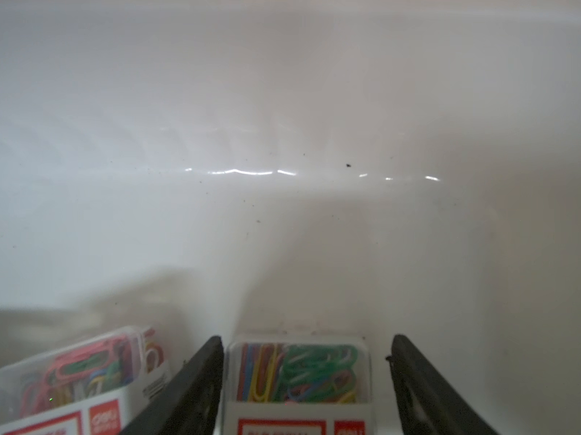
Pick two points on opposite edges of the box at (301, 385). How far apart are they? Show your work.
Actual span: about 5.1 cm
Opposite edges: (224, 385), (371, 385)
Span in pixels = 371 - 224 = 147 px
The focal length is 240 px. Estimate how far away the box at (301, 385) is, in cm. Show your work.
Depth = focal length * actual span / span in pixels = 240 * 5.1 / 147 = 8.3 cm
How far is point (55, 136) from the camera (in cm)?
11.4
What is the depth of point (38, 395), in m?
0.091
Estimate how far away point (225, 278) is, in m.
0.113
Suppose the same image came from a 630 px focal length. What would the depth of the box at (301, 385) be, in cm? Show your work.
Depth = focal length * actual span / span in pixels = 630 * 5.1 / 147 = 21.9 cm
